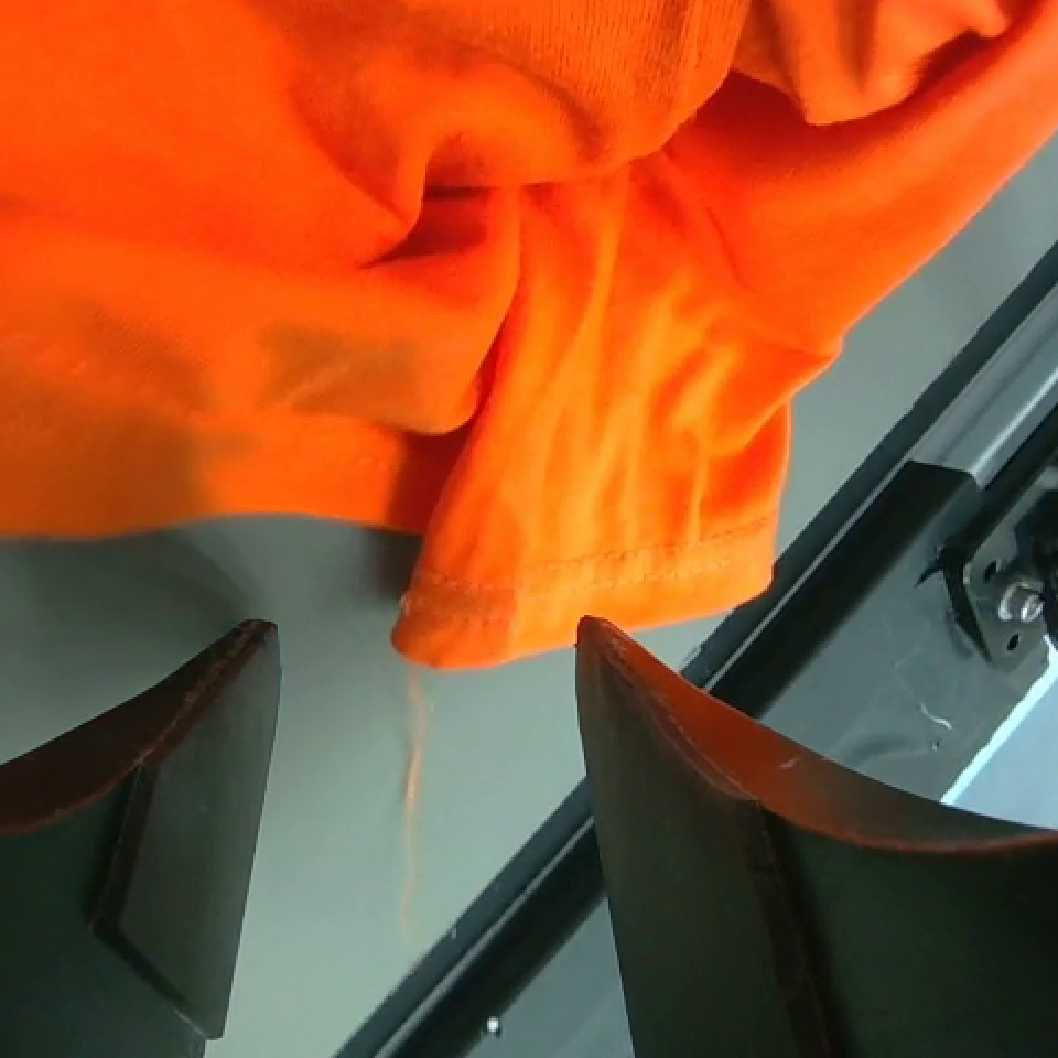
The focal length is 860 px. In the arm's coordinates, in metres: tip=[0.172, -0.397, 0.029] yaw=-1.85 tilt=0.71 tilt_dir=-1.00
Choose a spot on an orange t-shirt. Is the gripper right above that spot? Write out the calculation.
Orange t-shirt: pixel (488, 276)
Going straight down, the gripper lands at: (411, 630)
Gap right in the picture ≈ 0.002 m
Gap up in the picture ≈ 0.062 m
Picture right, in the arm's axes = (cos(yaw), sin(yaw)) = (cos(-1.85), sin(-1.85)) = (-0.276, -0.961)
Picture up, in the arm's axes = (-sin(yaw), cos(yaw)) = (0.961, -0.276)
Move = gap right × picture right + gap up × picture up = 0.002 × (-0.276, -0.961) + 0.062 × (0.961, -0.276) = (0.059, -0.019) m
Goal = tip + move = (0.172, -0.397) + (0.059, -0.019) = (0.231, -0.416) m
Length of the move = √(0.059² + (-0.019)²) = 0.062 m
Lined up (within 0.02 m)? 0.062 ≥ 0.02, so no
